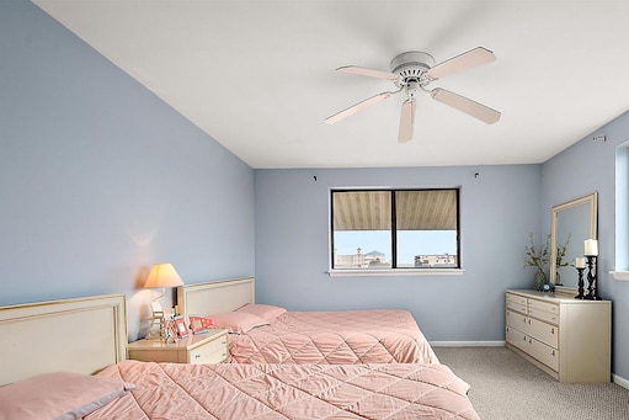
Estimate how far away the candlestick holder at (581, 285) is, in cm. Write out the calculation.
Edges: (581, 268), (580, 299)
Physical span ≈ 31.9 cm
Apparent span = √((581 − 580)² + (299 − 268)²) = 31 px
Focal length ≈ 350 px
Distance = focal length × physical span ÷ apparent span = 350 × 31.9 ÷ 31 = 360.2 cm
